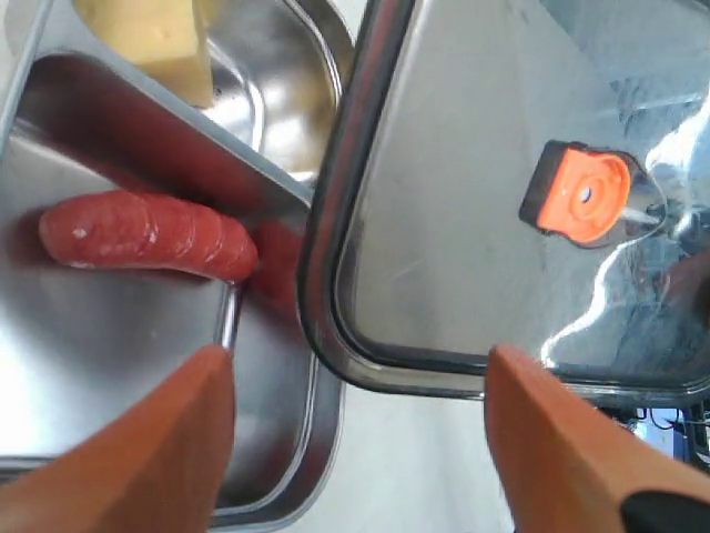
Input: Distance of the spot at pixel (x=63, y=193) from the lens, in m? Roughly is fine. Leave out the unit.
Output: 0.20
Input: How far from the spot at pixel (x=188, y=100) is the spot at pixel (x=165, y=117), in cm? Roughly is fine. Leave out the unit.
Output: 6
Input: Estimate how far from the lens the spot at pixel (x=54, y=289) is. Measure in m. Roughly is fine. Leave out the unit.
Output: 0.19
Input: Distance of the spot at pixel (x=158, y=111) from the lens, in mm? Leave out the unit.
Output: 185
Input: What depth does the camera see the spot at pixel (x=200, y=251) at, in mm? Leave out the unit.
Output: 230
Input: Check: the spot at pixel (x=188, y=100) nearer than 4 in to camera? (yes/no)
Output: no
